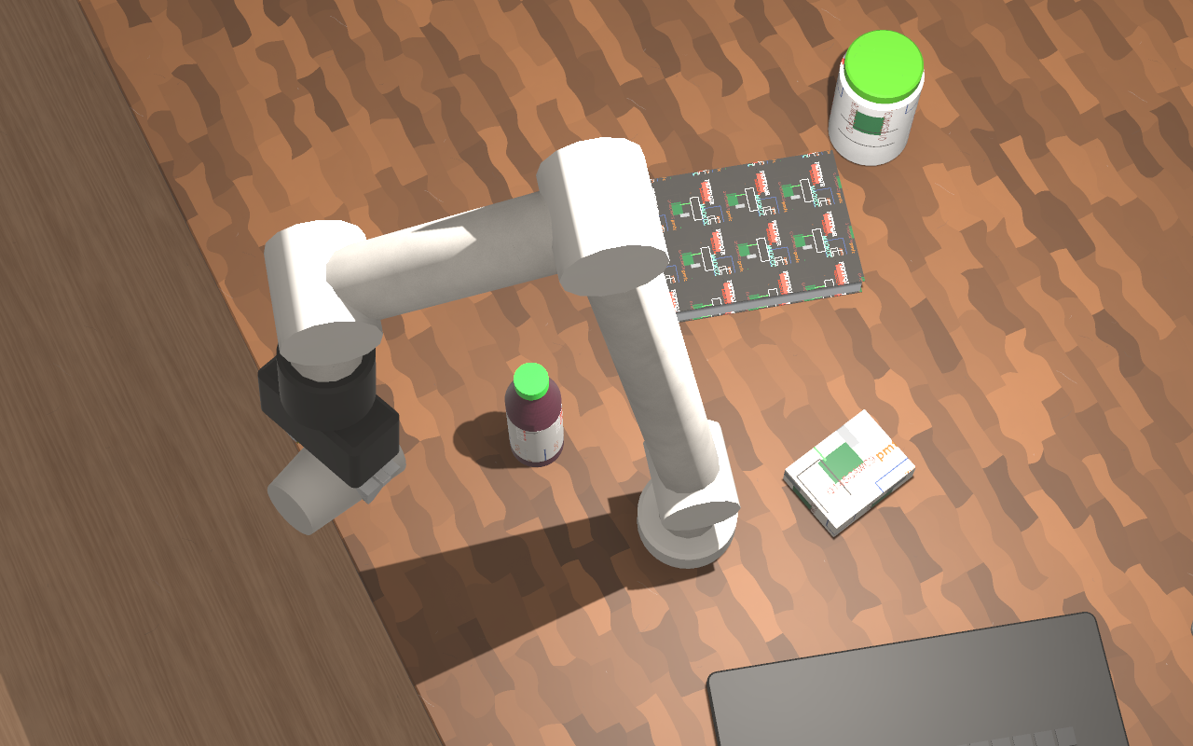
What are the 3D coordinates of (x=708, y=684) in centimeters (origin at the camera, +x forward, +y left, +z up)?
(183.3, -9.9, -27.5)

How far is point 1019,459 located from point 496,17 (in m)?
0.686

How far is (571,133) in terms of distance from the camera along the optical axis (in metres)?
2.054

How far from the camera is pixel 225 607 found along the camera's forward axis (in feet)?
9.312

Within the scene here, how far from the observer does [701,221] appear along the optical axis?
1987 millimetres

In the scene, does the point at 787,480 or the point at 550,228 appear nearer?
the point at 550,228

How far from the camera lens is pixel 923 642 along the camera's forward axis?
1.845 m

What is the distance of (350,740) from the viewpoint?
2.768m

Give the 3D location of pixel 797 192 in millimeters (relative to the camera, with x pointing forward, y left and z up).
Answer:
(1998, -193, 174)

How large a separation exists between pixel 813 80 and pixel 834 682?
0.615 metres

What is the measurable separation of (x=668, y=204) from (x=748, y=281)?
11.0 centimetres

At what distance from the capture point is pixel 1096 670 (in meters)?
1.835

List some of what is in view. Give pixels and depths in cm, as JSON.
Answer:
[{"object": "box", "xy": [848, 473], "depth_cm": 188.9}, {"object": "bottle", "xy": [534, 416], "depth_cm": 181.2}]

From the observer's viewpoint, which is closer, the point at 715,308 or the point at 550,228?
the point at 550,228

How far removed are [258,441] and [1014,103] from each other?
129.6cm

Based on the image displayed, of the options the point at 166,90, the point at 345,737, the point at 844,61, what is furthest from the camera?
the point at 345,737

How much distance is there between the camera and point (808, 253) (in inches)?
77.72

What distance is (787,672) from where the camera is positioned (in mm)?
1836
